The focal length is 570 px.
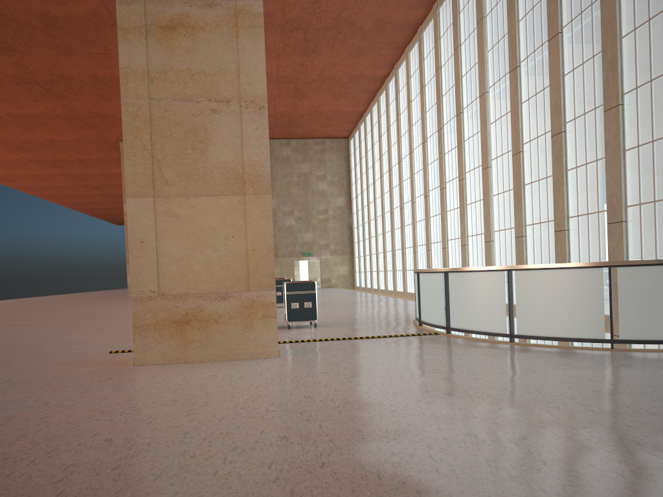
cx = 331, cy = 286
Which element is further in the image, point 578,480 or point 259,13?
point 259,13

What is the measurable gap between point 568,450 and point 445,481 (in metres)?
1.45

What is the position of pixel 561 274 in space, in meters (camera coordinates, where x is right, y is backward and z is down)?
(4.82, -12.00, -0.24)

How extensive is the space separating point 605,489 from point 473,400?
3.15 metres

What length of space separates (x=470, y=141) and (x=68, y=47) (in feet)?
88.9

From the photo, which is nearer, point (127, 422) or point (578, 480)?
point (578, 480)

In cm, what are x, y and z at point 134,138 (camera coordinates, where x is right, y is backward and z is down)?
(-411, -1194, -307)

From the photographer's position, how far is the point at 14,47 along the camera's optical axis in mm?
37383

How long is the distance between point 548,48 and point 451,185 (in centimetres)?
1203

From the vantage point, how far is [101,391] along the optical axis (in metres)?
9.40

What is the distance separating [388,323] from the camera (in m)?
19.2

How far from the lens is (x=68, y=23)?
3426cm

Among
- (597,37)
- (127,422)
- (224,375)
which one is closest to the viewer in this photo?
(127,422)

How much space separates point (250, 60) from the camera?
40.1 feet

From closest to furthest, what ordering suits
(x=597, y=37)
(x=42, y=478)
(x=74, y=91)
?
(x=42, y=478)
(x=597, y=37)
(x=74, y=91)

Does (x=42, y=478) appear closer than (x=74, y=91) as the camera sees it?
Yes

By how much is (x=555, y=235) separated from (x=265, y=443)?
58.8 ft

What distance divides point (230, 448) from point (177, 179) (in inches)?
300

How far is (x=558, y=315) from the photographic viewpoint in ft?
39.7

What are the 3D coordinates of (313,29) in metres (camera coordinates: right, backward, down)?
(-1.18, -36.57, -16.39)

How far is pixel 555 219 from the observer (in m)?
21.2

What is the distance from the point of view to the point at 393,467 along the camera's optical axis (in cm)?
518

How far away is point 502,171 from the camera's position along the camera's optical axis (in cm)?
2576
